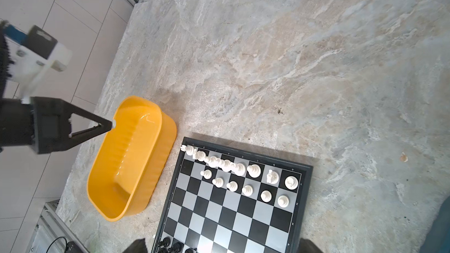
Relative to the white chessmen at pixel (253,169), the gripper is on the left.
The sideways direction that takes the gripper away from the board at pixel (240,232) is left.
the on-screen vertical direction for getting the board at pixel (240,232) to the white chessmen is up
